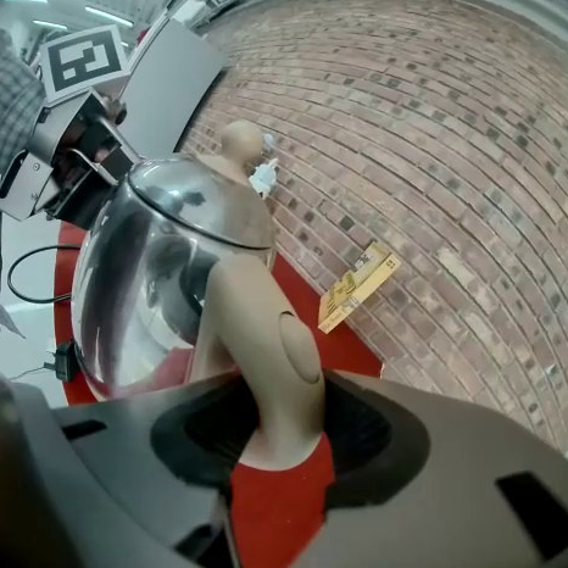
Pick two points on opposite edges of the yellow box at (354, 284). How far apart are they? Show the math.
Actual size ≈ 23.5 cm
Edges: (318, 321), (388, 251)
Size in the image = √((388 - 318)² + (321 - 251)²) = 99 px
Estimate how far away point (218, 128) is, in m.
0.83
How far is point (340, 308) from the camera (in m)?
0.41
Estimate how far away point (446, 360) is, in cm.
40.3
